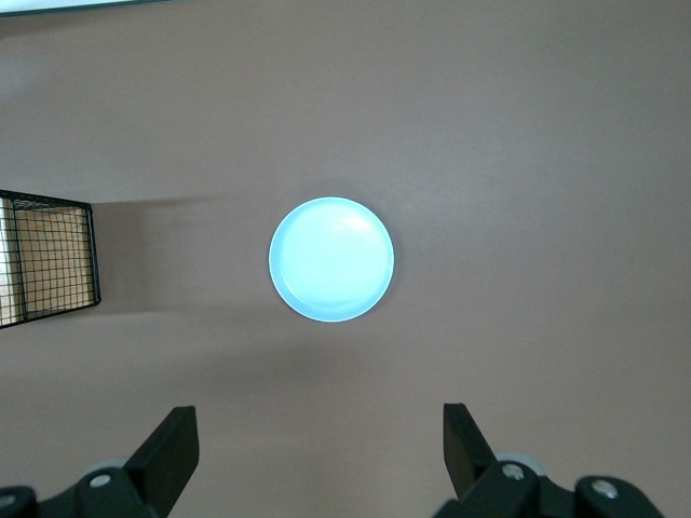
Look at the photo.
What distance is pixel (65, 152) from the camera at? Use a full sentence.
Pixel (65, 152) sits 638mm from the camera.

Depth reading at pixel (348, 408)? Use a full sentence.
The distance from the camera to pixel (348, 408) is 644mm.

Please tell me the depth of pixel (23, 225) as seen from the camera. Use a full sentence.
In this image, the depth of pixel (23, 225) is roughly 547mm.

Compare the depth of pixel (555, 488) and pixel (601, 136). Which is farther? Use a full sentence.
Checking pixel (555, 488) against pixel (601, 136), the farther from the camera turns out to be pixel (601, 136).

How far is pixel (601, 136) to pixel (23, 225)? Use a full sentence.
The Euclidean distance from pixel (601, 136) to pixel (23, 225) measures 814mm.

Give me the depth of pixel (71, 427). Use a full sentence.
From the lens, pixel (71, 427) is about 664mm away.

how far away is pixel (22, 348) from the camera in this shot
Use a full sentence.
The z-distance from the camera to pixel (22, 348) is 659mm.

